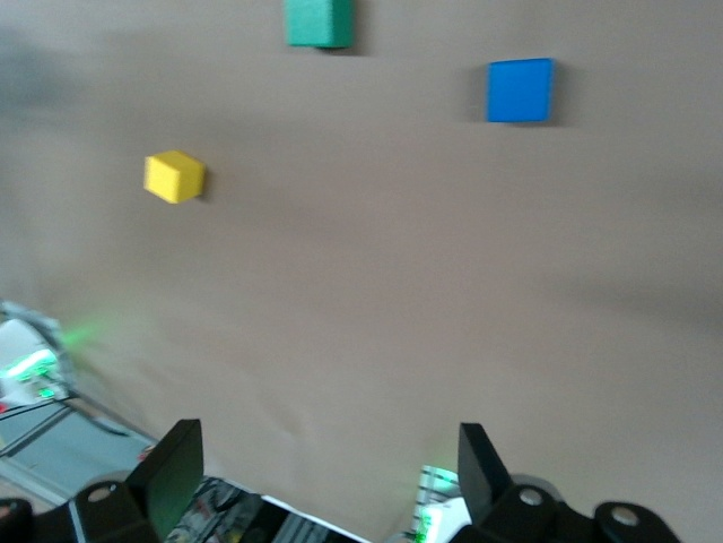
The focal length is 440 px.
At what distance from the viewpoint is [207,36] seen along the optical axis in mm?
517

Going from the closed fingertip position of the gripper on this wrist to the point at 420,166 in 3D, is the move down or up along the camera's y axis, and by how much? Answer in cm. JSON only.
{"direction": "up", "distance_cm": 17.7}

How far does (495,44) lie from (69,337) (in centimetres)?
100.1

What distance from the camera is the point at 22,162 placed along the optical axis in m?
0.754

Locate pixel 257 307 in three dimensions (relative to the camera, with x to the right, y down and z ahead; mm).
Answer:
(-166, 52, 676)

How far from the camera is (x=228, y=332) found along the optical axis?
727 mm

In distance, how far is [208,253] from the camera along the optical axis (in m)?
0.670

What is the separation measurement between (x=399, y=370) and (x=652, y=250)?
34.2 centimetres

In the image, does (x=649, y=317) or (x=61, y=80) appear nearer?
(x=649, y=317)

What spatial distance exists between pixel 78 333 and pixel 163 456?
3.188 ft

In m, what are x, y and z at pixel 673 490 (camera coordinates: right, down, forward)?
(0.377, 0.264, 0.528)

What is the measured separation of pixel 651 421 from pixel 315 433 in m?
0.497

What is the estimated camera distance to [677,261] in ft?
1.387

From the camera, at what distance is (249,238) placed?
2.047 feet

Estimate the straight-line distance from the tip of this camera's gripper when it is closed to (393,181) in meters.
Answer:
0.380

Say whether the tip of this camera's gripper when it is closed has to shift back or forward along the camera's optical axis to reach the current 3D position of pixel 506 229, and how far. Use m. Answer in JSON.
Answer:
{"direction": "forward", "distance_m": 0.311}

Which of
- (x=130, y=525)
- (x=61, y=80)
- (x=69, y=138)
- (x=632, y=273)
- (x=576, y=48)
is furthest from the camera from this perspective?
(x=69, y=138)

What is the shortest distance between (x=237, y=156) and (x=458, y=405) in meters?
0.448

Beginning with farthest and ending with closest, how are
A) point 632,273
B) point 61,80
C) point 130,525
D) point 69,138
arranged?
point 69,138
point 61,80
point 632,273
point 130,525

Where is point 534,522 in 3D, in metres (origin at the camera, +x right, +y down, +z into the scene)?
(0.038, 0.055, 0.096)

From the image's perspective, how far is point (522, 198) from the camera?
0.455 meters

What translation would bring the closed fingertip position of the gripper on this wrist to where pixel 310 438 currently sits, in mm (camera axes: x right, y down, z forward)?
(-84, 228, 598)

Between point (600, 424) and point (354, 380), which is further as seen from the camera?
point (354, 380)

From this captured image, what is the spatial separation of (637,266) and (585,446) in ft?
0.827

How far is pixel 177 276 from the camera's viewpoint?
2.359ft

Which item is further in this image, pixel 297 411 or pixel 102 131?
pixel 297 411

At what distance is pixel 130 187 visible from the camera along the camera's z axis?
0.675m
